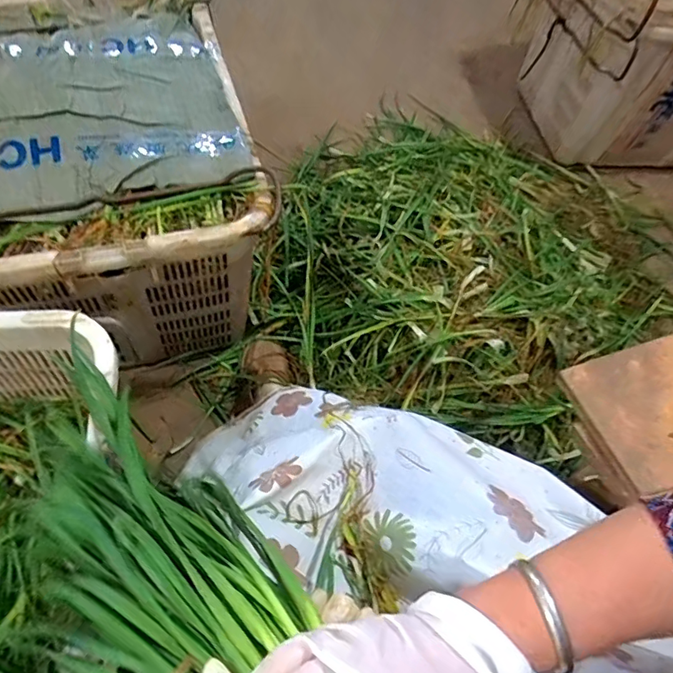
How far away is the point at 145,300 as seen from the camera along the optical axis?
0.754 metres

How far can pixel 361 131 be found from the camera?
1.385 meters

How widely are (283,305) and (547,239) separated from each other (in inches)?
20.62

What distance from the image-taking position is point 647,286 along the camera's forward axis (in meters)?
1.184

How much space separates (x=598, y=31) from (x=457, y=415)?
82.7cm

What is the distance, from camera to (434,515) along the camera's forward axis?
48.5cm

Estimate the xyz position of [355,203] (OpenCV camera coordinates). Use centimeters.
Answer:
(3.2, -26.9, 106.2)

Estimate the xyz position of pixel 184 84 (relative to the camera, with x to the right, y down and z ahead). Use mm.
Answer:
(-248, -402, 809)

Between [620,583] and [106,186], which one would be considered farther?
[106,186]

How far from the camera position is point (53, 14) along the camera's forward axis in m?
0.925

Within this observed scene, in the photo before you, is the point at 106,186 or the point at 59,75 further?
the point at 59,75

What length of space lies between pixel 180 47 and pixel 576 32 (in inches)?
32.63

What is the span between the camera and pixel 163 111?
772 mm

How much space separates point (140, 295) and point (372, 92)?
1.100 metres

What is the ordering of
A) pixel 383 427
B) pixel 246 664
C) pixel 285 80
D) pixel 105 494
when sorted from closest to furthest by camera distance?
1. pixel 246 664
2. pixel 105 494
3. pixel 383 427
4. pixel 285 80

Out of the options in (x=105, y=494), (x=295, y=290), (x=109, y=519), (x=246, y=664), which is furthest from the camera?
(x=295, y=290)

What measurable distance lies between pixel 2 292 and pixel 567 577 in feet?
2.382

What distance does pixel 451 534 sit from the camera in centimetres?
45.7

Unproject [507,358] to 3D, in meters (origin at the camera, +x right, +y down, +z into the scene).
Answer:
(0.276, 0.041, 0.866)

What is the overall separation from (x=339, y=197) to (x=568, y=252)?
0.469 m

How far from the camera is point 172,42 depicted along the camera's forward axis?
2.887 ft

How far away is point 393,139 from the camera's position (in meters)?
1.357

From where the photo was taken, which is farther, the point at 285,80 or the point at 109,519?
the point at 285,80
